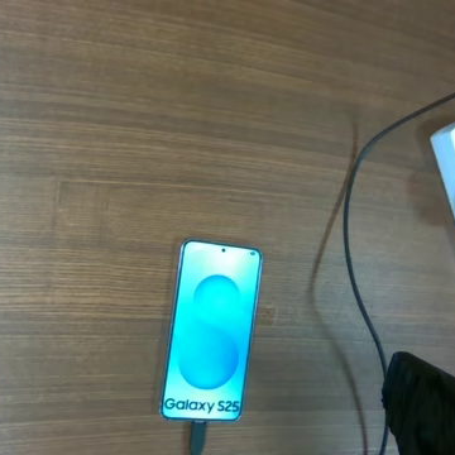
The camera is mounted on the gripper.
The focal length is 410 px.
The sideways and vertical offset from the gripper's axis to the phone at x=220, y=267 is 2.4 cm right and 10.7 cm down.
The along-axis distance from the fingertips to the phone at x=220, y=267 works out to 22.3 cm.
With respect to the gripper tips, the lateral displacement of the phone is 2.4 cm right.
